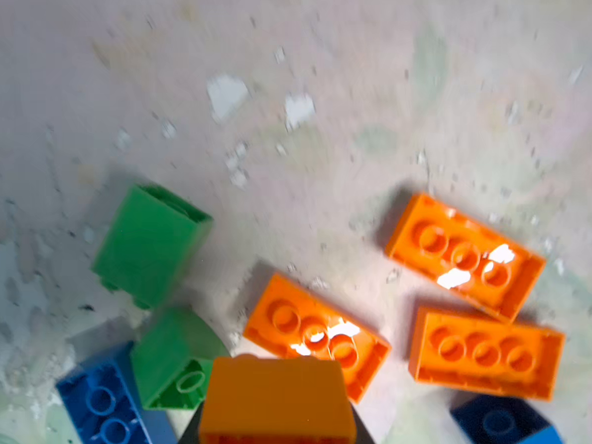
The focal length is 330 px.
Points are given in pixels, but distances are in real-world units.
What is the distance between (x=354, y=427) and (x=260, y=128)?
119 millimetres

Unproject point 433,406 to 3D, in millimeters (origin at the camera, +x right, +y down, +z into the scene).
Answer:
(69, 87, 176)

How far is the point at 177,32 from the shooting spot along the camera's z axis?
0.146 meters

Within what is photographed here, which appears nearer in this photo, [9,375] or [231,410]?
[231,410]

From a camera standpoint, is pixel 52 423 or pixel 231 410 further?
pixel 52 423

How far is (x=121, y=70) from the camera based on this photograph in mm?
146

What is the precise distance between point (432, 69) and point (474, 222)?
0.067 metres

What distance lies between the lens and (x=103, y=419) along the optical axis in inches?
5.87

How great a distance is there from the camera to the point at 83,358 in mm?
163

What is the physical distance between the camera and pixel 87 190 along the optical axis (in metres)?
0.152

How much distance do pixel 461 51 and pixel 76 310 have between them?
0.214 m

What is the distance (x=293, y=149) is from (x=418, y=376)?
4.53 inches

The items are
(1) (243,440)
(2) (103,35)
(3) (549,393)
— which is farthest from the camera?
(3) (549,393)

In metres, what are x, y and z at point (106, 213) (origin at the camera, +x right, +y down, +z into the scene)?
(-0.091, -0.004, 0.154)

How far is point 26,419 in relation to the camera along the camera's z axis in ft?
0.544

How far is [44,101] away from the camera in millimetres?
146

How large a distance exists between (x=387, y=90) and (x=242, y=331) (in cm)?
12.7

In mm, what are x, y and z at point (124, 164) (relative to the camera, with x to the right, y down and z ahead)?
(-81, -25, 152)

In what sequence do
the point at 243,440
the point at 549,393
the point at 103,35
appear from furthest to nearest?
the point at 549,393, the point at 103,35, the point at 243,440

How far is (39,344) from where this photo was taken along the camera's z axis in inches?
6.33

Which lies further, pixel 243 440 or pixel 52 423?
pixel 52 423

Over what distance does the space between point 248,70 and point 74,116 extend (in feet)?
0.272

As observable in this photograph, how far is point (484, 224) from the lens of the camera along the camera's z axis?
0.540ft
